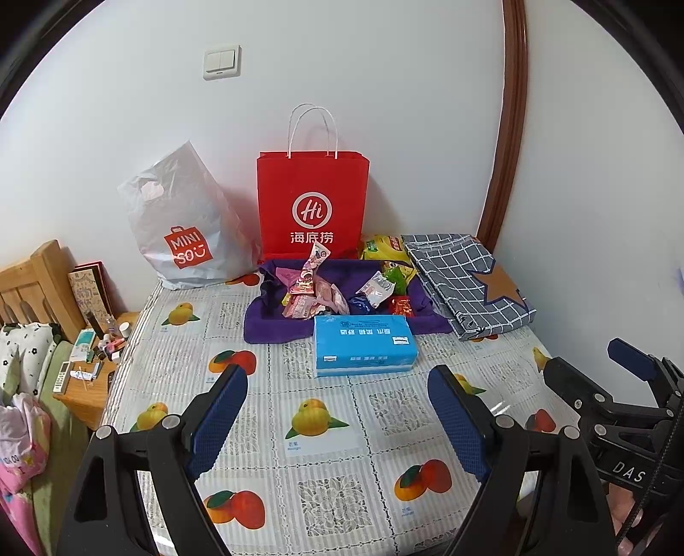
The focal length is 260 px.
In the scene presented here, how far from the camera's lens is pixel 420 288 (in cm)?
54.1

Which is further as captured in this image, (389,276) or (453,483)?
(389,276)

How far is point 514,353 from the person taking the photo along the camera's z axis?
0.452 m

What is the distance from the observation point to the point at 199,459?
63 millimetres

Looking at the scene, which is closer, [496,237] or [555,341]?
[555,341]

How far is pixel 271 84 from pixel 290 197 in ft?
0.959

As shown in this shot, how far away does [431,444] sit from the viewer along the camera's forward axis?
31.2 centimetres

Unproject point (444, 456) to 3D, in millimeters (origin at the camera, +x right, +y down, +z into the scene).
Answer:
(150, 221, 295)

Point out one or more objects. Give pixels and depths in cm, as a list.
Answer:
- purple cloth (273,329): 43.4 cm
- yellow bag (380,248): 65.3 cm
- blue tissue pack (363,350): 37.5 cm
- table (325,466): 28.5 cm
- tall pink packet (314,267): 46.4 cm
- red paper bag (312,205): 52.9 cm

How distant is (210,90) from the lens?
1.348 ft

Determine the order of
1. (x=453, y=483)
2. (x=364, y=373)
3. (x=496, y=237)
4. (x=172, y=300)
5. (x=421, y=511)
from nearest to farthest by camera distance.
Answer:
(x=421, y=511) < (x=453, y=483) < (x=364, y=373) < (x=172, y=300) < (x=496, y=237)

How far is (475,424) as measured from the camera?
71 mm

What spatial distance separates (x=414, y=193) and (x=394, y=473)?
670 mm

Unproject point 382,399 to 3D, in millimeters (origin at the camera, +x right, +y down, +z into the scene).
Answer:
(69, 154, 374)

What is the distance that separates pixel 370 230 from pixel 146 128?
0.682 metres

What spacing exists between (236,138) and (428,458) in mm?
727

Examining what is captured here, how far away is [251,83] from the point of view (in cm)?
42.5

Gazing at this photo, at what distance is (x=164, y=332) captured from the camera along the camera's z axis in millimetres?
433
